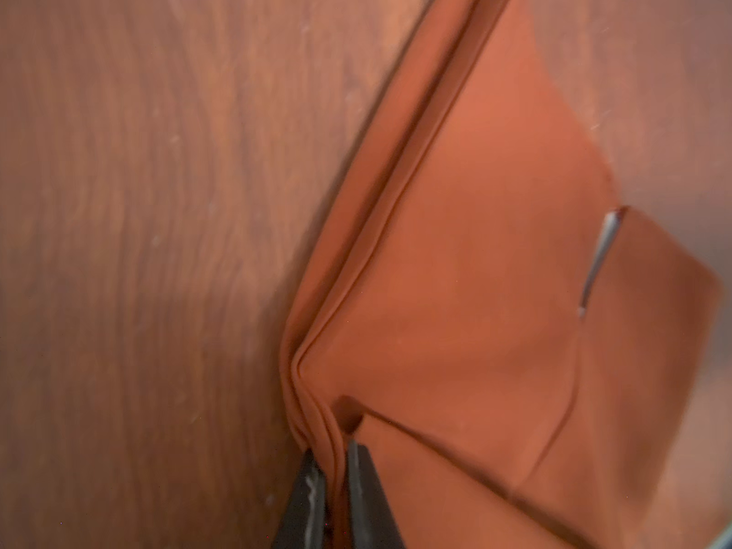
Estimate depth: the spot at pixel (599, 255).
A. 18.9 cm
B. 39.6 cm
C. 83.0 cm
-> A.
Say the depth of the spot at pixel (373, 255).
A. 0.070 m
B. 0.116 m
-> B.
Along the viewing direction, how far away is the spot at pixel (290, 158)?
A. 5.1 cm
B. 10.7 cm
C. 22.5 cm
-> B.
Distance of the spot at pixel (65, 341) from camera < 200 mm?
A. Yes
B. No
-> A.
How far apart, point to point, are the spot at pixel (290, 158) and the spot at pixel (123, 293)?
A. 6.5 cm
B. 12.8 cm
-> A.
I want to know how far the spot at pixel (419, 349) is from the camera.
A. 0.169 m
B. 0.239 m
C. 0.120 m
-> C.
